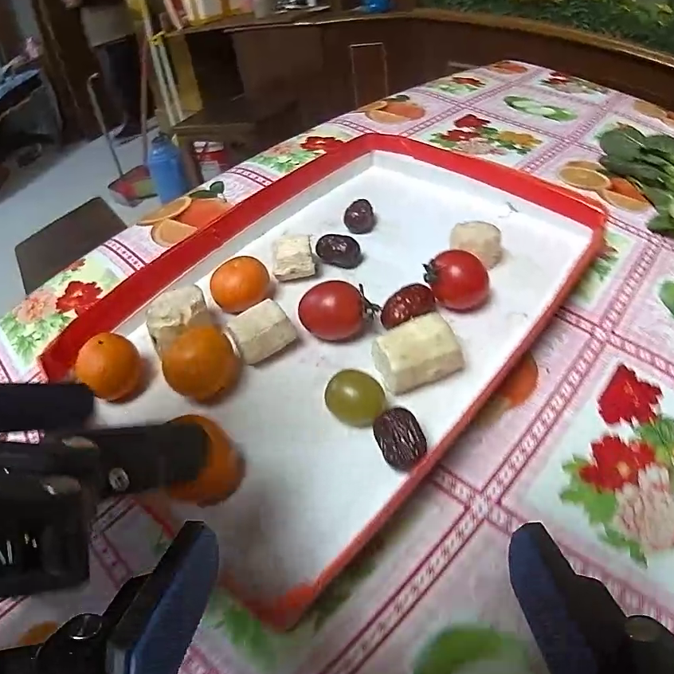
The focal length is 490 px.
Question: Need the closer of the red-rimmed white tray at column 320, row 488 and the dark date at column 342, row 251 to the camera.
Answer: red-rimmed white tray

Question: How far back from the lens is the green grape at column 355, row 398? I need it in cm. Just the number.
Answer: 20

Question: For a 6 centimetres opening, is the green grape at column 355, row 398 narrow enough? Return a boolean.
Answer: True

